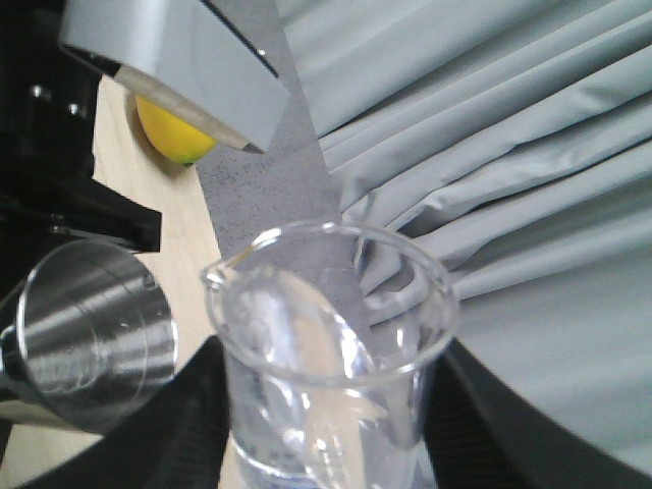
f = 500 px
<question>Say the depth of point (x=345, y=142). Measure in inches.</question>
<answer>29.0in</answer>
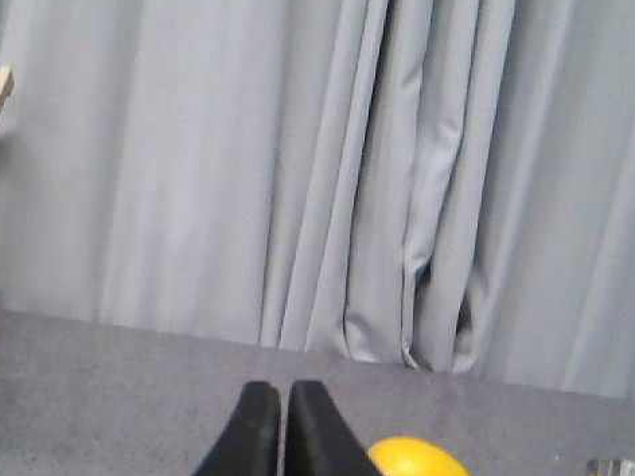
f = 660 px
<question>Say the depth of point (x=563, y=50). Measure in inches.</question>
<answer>31.1in</answer>
